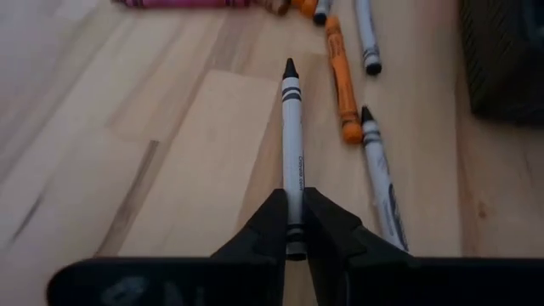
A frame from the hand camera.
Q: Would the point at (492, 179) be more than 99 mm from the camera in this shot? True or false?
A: true
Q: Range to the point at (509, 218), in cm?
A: about 12 cm
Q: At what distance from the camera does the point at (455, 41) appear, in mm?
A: about 163 mm
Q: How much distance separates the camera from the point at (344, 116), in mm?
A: about 136 mm
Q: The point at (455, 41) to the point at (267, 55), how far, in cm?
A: about 11 cm
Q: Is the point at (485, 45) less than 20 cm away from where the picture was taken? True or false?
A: true
